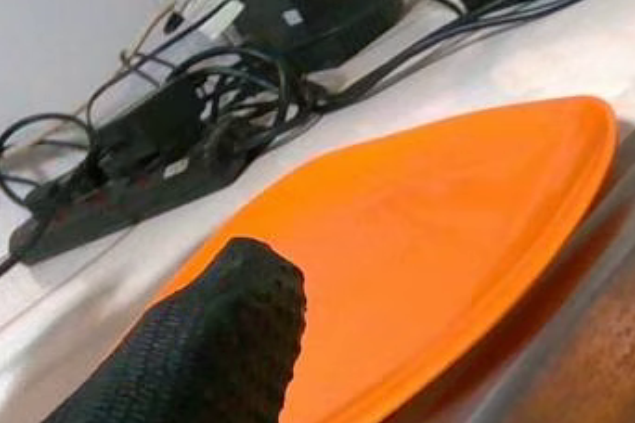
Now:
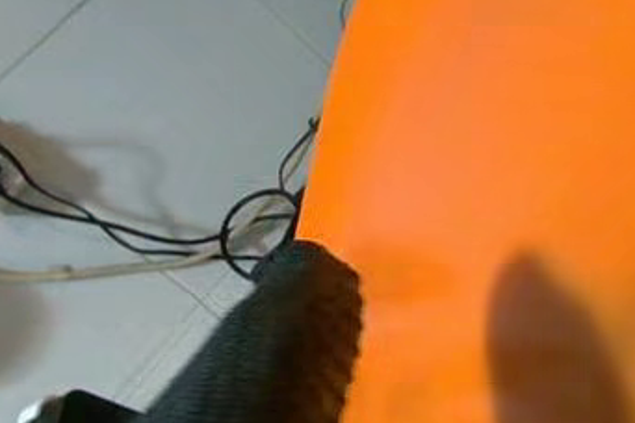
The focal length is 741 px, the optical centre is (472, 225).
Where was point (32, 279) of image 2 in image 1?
out of view
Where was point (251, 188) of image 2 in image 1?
[39, 107]
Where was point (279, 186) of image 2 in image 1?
[72, 112]
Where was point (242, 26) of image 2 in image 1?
out of view
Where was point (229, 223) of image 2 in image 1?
[6, 139]
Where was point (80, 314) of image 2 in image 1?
out of view
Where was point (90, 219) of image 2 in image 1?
out of view
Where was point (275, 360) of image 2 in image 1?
on the gripper
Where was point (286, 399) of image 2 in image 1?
on the gripper
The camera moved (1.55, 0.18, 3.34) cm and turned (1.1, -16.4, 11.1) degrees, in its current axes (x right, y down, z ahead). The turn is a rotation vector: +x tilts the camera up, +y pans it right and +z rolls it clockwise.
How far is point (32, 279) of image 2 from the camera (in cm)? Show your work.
Same point in image 1: out of view, so can't triangulate
Estimated depth ≈ 70.1 cm
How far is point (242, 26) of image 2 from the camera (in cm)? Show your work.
Same point in image 1: out of view, so can't triangulate
Estimated depth ≈ 75.6 cm
